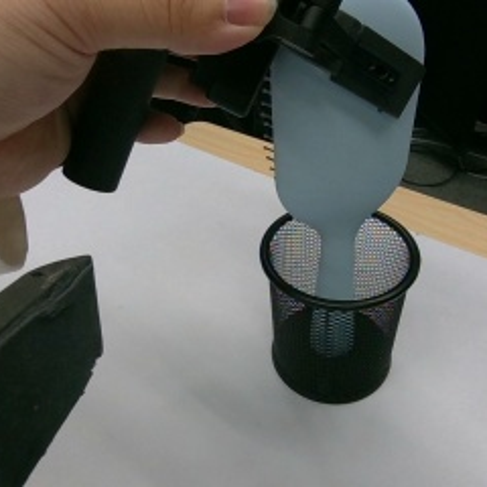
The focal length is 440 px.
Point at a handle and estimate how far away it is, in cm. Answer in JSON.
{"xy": [126, 67], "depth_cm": 16.7}
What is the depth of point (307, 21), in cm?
13.7
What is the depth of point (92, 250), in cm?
41.2
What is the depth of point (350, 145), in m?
0.199
